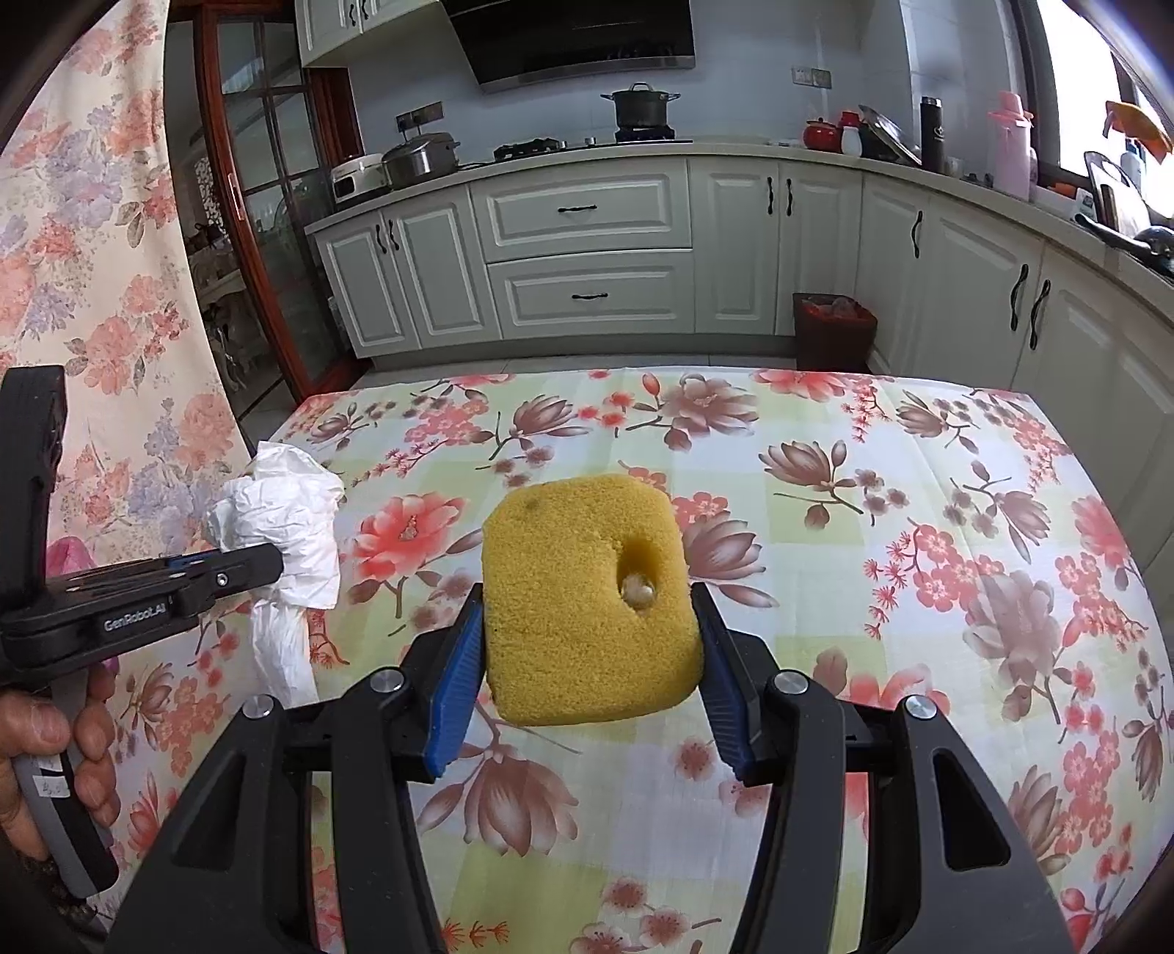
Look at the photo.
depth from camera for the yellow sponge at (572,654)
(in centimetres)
It's about 9.8cm away.

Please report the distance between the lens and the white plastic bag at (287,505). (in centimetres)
That's 18.9cm.

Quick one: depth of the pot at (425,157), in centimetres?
The camera is 132.7cm from the pot at (425,157).

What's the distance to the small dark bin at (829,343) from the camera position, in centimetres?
About 122.2cm.

